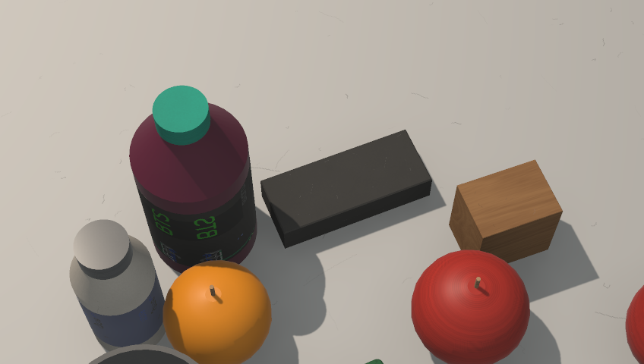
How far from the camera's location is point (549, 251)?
0.728 m

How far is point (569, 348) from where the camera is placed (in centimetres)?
69.6

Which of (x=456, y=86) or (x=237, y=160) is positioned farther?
(x=456, y=86)

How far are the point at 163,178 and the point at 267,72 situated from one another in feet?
0.620

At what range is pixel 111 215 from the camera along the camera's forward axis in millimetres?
741

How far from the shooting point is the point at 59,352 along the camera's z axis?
0.695 meters

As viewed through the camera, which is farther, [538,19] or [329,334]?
[538,19]

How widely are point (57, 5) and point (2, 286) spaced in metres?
0.221

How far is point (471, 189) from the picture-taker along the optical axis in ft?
2.262

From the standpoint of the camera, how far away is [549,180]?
753mm

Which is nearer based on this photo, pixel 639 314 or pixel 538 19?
pixel 639 314

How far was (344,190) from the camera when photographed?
0.724 meters

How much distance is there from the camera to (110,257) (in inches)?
23.96

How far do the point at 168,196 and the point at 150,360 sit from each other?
9.1cm

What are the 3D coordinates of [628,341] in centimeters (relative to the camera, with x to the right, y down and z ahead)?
(18.0, 9.4, 67.1)

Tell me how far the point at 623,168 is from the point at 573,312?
0.366ft

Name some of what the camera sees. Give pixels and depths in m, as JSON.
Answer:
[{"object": "bottle", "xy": [117, 286], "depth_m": 0.622}]

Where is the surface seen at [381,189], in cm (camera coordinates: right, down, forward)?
(3.8, 0.5, 72.5)
